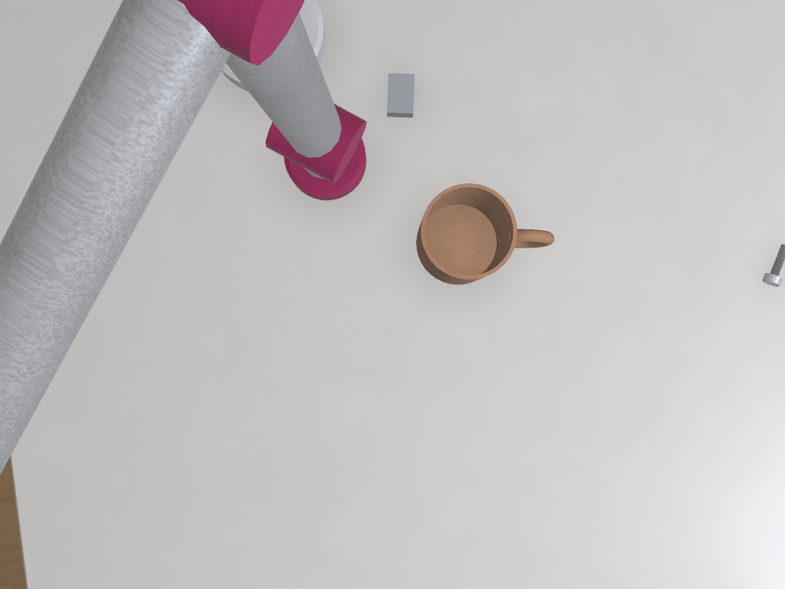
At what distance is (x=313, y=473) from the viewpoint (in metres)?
0.835

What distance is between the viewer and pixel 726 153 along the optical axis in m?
0.844

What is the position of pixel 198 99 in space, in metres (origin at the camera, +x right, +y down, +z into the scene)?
(-0.069, -0.069, 0.340)

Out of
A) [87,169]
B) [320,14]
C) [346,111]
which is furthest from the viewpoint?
[320,14]

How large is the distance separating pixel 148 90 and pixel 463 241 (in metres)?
0.531

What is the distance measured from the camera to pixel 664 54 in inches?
33.31

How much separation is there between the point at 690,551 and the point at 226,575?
40.6cm

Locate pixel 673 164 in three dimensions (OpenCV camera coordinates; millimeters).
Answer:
(248, -115, 844)

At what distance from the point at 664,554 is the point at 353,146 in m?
0.447

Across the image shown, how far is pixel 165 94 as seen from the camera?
32.8 centimetres

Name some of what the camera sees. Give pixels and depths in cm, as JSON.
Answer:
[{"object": "mug", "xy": [471, 234], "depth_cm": 83.7}, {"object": "bolt", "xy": [776, 269], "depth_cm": 83.1}]

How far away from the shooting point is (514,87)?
845mm

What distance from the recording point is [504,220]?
762mm

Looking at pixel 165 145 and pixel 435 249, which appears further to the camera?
pixel 435 249

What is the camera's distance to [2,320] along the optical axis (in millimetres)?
354

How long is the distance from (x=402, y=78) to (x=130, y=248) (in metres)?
0.281

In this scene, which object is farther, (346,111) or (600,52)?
(600,52)

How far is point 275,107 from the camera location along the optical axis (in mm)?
503
